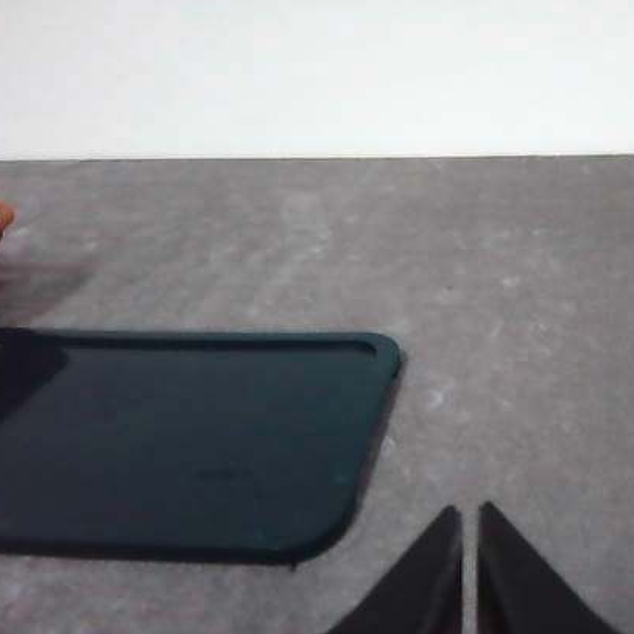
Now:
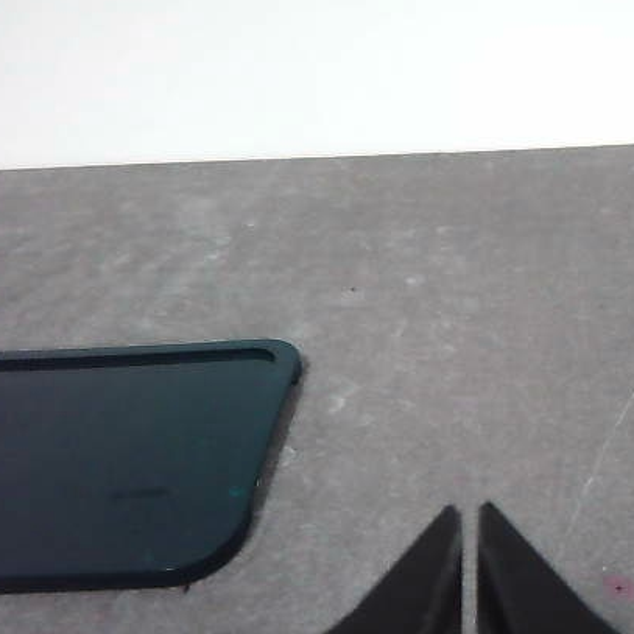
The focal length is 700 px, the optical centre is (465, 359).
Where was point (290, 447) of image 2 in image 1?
[390, 439]
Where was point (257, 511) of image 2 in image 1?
[360, 499]
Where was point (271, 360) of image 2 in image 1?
[371, 353]
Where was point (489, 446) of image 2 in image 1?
[588, 451]
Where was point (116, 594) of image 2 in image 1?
[227, 567]
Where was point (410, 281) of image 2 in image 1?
[506, 282]
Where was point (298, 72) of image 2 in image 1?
[401, 73]
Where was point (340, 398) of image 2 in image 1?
[438, 393]
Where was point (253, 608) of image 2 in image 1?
[356, 592]
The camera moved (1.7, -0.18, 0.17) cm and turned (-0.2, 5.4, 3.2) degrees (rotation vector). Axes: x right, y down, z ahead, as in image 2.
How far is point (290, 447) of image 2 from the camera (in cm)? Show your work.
In image 1: (390, 439)
Lens distortion: small
Without the rotation = (390, 439) rotated by (0.2, -5.4, -3.2) degrees = (327, 444)
Shift in x = 327 - 290 = 37 px
Pixels from centre = 327 - 465 = -138 px
Depth = (focal length × move right - pixels from centre × move ahead) / shift = (700 × 1.7 - (-138) × 0.17) / 37 = (1190 - (-23.46)) / 37 = 1213.46 / 37 = 32.8 cm
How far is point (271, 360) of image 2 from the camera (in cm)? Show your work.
In image 1: (371, 353)
Lens distortion: small
Without the rotation = (371, 353) rotated by (0.2, -5.4, -3.2) degrees = (303, 358)
Shift in x = 303 - 271 = 32 px
Pixels from centre = 303 - 465 = -162 px
Depth = (focal length × move right - pixels from centre × move ahead) / shift = (700 × 1.7 - (-162) × 0.17) / 32 = (1190 - (-27.54)) / 32 = 1217.54 / 32 = 38.0 cm
